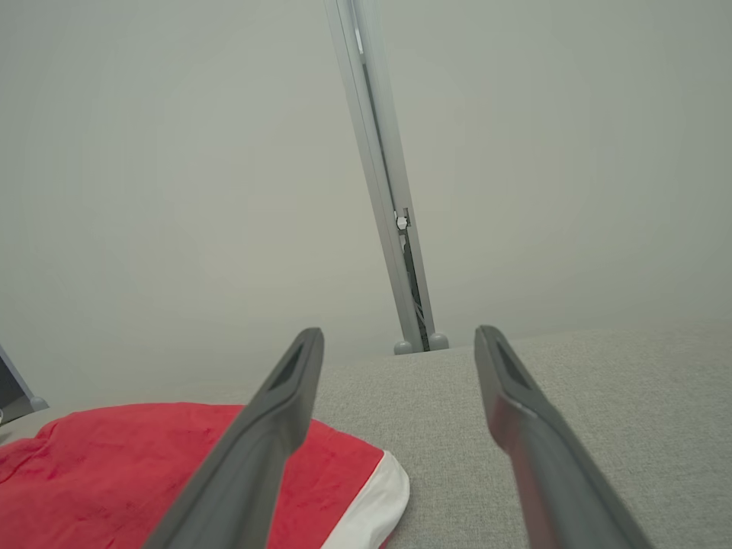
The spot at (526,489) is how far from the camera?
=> 7.0 centimeters.
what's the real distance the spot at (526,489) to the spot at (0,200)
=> 106.0 centimeters.
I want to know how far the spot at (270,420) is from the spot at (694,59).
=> 78.4 centimeters.
